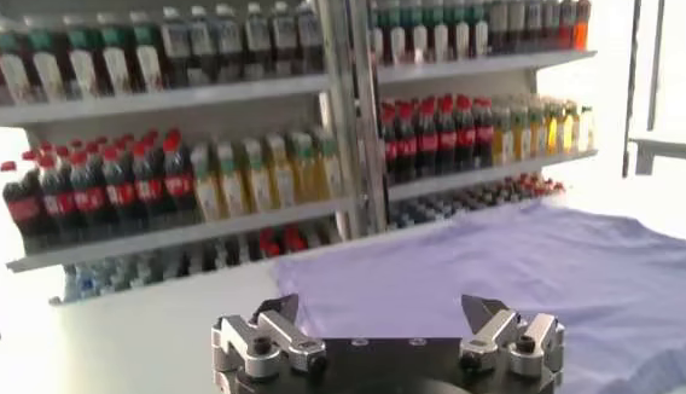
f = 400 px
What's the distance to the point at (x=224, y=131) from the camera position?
I'd say 94.4 centimeters.
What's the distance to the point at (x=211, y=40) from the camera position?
I'd say 71.7 centimeters.
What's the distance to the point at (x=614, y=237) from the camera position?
I'd say 43.7 centimeters.
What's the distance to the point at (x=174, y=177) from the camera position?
I'd say 74.5 centimeters.
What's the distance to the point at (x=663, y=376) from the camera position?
I'd say 26.3 centimeters.
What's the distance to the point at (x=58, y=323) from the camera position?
I'd say 39.2 centimeters.
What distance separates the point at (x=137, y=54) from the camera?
Roughly 71.4 centimeters from the viewpoint.
